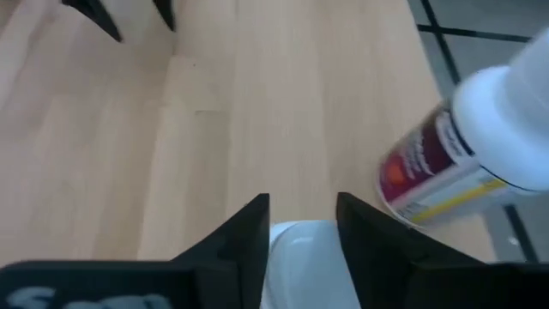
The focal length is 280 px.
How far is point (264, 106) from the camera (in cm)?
22.9
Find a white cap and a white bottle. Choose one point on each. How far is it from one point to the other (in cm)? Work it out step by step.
White cap: at (527, 80), depth ~ 10.8 cm
White bottle: at (469, 160), depth ~ 13.1 cm
Difference in the image plane ~ 3.2 cm
Depth difference = 13.1 - 10.8 = 2.3 cm
Total distance = sqrt(difference in the image plane**2 + depth difference**2) = sqrt(3.2**2 + 2.3**2) = 3.9 cm
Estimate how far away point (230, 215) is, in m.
0.187
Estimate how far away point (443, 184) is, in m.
0.152
